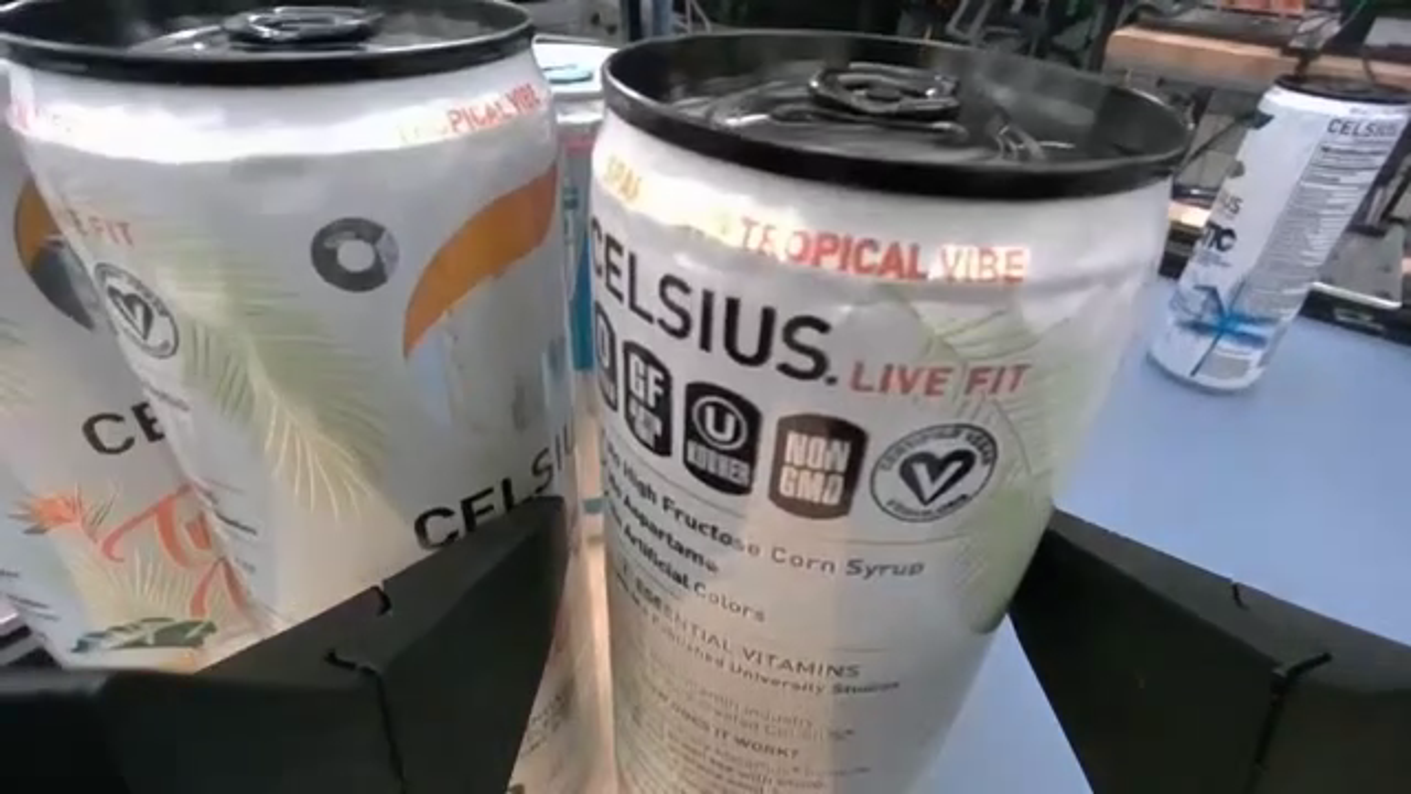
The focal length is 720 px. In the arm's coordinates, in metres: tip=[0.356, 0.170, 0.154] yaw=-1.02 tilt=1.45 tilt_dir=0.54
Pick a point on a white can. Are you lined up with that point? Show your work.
White can: at (292, 155)
Spot straight below the gripper: (777, 528)
Error right in the image ≈ -0.052 m
Error up in the image ≈ -0.021 m, after correcting for the viewing angle (in raw pixels, the point is above the landing spot)
Image right, in the arm's axes = (cos(yaw), sin(yaw)) = (cos(-1.02), sin(-1.02)) = (0.523, -0.852)
Image up, in the arm's axes = (-sin(yaw), cos(yaw)) = (0.852, 0.523)
Move = error right * image right + error up * image up = -0.052 * (0.523, -0.852) + (-0.021) * (0.852, 0.523) = (-0.045, 0.033) m
New position = tip + move = (0.356, 0.170) + (-0.045, 0.033) = (0.311, 0.203) m
Length of the move = sqrt((-0.045)^2 + 0.033^2) = 0.056 m
Lined up (within 0.02 m)? 0.056 >= 0.02, so no
